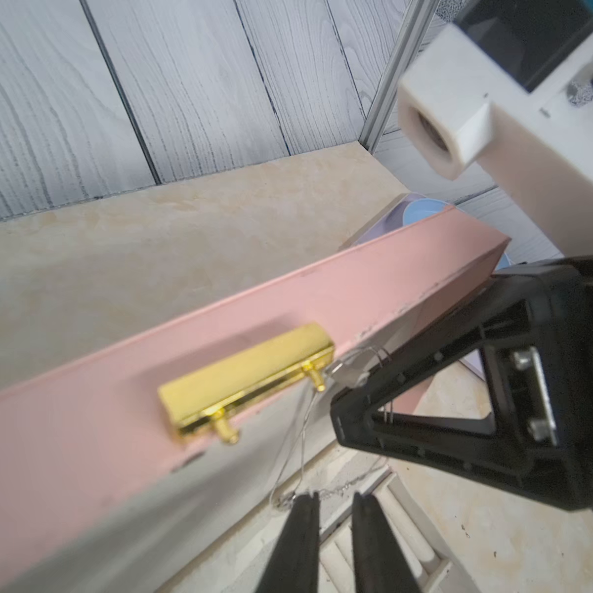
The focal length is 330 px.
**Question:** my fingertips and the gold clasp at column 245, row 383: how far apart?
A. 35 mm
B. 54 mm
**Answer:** B

